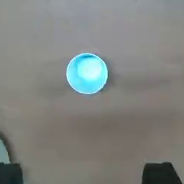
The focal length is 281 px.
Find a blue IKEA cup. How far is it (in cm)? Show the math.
Position in the image: (85, 73)
Edge pixels: (66, 73), (108, 73)
Size in pixels = 108 - 66 = 42 px
True size ≈ 8.2 cm
Distance from the camera = focal length × true size / size in pixels = 281 × 8.2 / 42 = 54.9 cm
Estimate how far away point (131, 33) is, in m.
0.58
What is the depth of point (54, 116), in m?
0.62
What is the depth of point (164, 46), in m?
0.59
